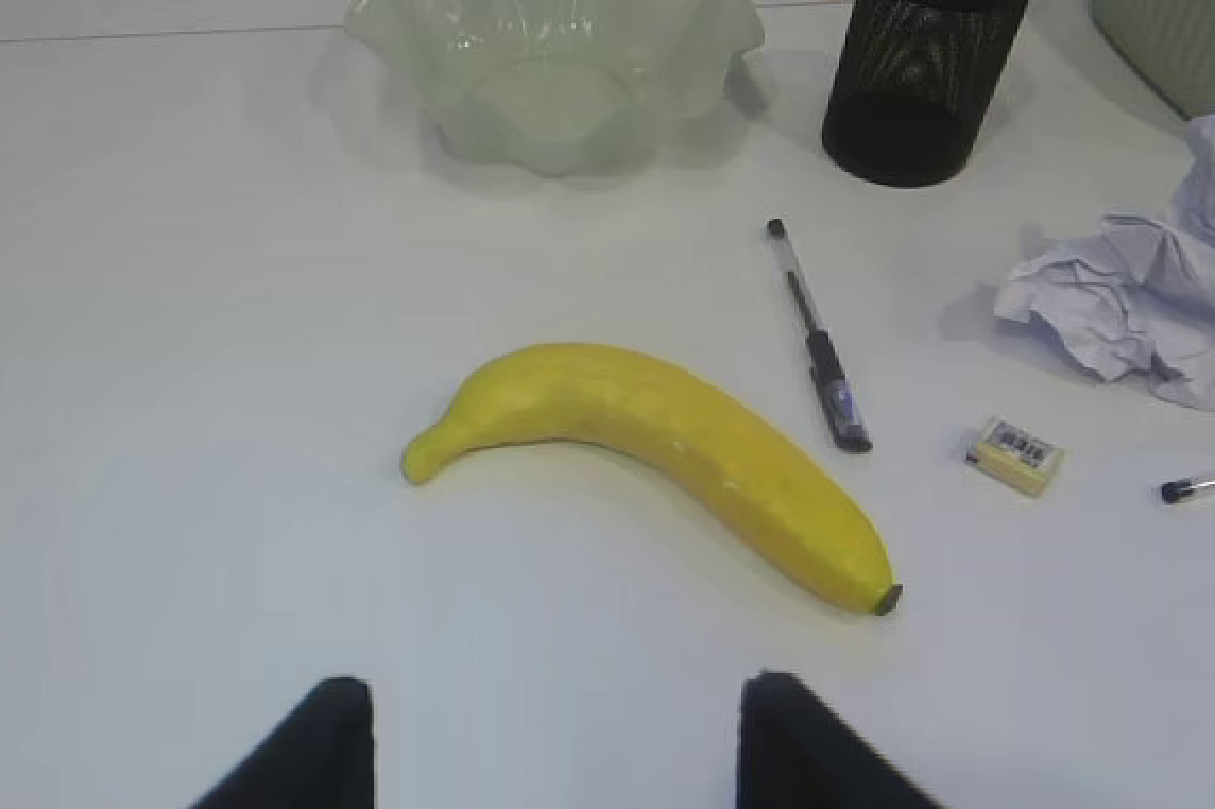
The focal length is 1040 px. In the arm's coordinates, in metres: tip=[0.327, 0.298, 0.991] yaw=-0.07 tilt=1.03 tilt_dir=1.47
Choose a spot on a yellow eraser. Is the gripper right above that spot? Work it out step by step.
Yellow eraser: pixel (1018, 455)
Where the gripper would land: below the picture
Offset right in the picture ≈ 0.202 m
Offset up in the picture ≈ 0.222 m
Picture right, in the arm's axes = (cos(yaw), sin(yaw)) = (cos(-0.07), sin(-0.07)) = (0.998, -0.070)
Picture up, in the arm's axes = (-sin(yaw), cos(yaw)) = (0.070, 0.998)
Move = offset right · picture right + offset up · picture up = 0.202 · (0.998, -0.070) + 0.222 · (0.070, 0.998) = (0.217, 0.207) m
Goal = tip + move = (0.327, 0.298) + (0.217, 0.207) = (0.544, 0.505) m
Length of the move = √(0.217² + 0.207²) = 0.300 m
Lined up (within 0.02 m)? 0.300 ≥ 0.02, so no
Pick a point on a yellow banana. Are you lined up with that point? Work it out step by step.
Yellow banana: pixel (674, 446)
Where the gripper would land: below the picture
Offset right in the picture ≈ 0.059 m
Offset up in the picture ≈ 0.212 m
Picture right, in the arm's axes = (cos(yaw), sin(yaw)) = (cos(-0.07), sin(-0.07)) = (0.998, -0.070)
Picture up, in the arm's axes = (-sin(yaw), cos(yaw)) = (0.070, 0.998)
Move = offset right · picture right + offset up · picture up = 0.059 · (0.998, -0.070) + 0.212 · (0.070, 0.998) = (0.074, 0.207) m
Goal = tip + move = (0.327, 0.298) + (0.074, 0.207) = (0.401, 0.505) m
Length of the move = √(0.074² + 0.207²) = 0.220 m
Lined up (within 0.02 m)? 0.220 ≥ 0.02, so no
